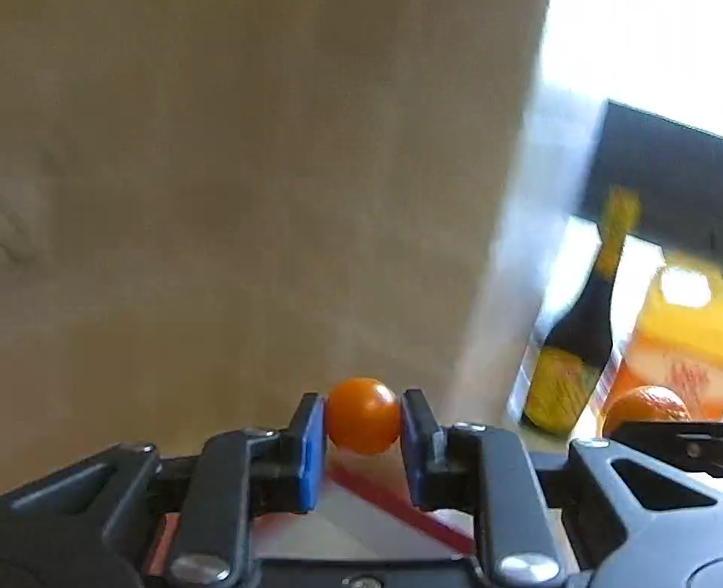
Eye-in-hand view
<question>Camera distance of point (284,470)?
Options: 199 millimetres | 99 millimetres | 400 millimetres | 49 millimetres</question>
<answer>99 millimetres</answer>
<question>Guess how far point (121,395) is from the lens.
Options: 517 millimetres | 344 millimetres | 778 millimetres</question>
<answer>344 millimetres</answer>
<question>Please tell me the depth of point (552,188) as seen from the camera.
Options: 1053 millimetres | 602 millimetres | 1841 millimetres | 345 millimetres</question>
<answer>345 millimetres</answer>
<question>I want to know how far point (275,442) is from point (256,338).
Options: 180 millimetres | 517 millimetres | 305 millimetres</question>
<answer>305 millimetres</answer>
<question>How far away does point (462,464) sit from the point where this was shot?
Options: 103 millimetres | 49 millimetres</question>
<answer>103 millimetres</answer>
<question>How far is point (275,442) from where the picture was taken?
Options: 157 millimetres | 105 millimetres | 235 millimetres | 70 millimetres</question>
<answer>105 millimetres</answer>
